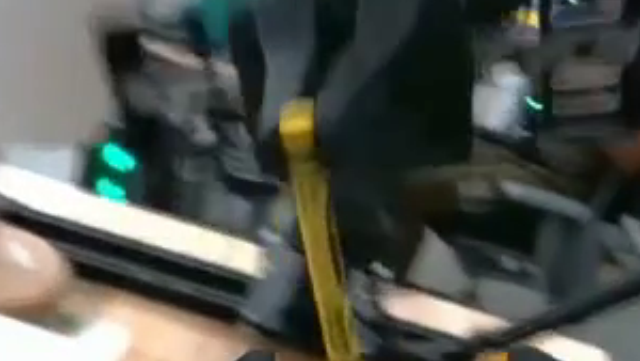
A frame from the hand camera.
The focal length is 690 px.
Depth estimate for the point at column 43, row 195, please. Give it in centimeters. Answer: The point at column 43, row 195 sits about 78 centimeters away.
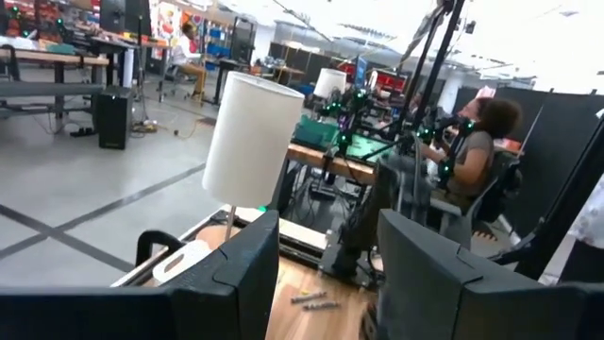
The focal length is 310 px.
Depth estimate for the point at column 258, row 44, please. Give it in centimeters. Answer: The point at column 258, row 44 sits about 551 centimeters away.
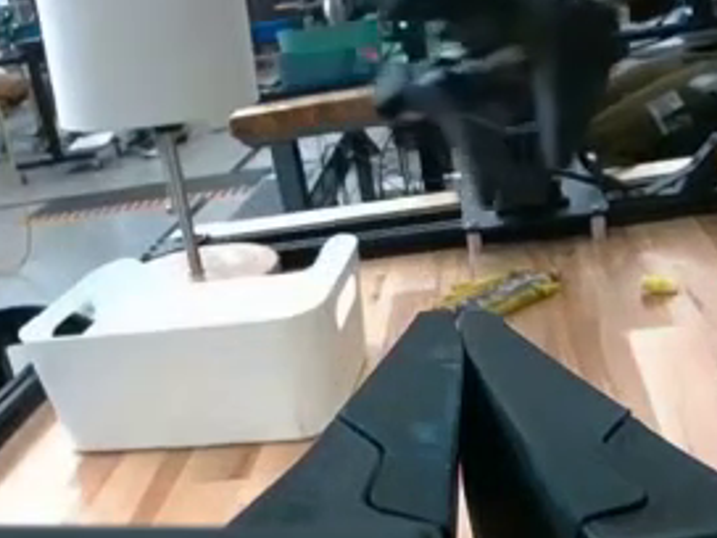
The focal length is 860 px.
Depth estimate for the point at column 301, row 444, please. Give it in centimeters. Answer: The point at column 301, row 444 sits about 51 centimeters away.
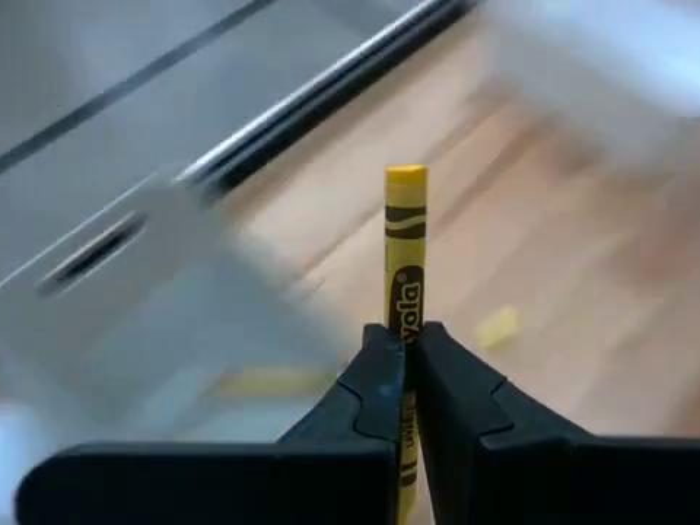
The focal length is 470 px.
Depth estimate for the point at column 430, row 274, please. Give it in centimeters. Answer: The point at column 430, row 274 sits about 32 centimeters away.
